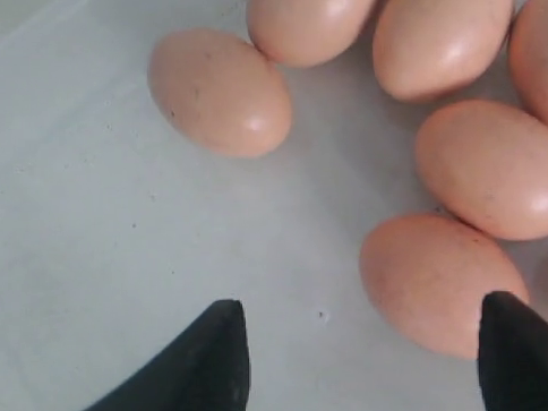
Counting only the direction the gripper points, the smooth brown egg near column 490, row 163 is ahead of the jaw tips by 2.7 in.
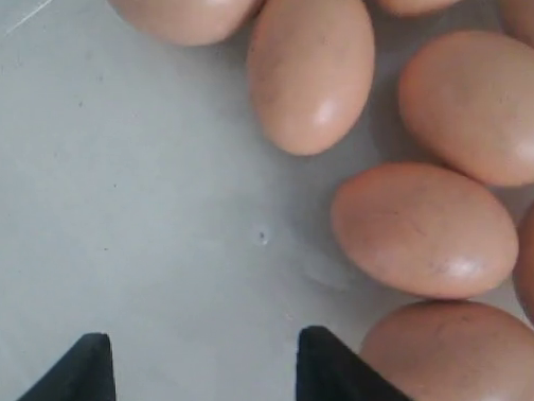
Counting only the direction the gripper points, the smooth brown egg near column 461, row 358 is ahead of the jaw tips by 1.4 in.
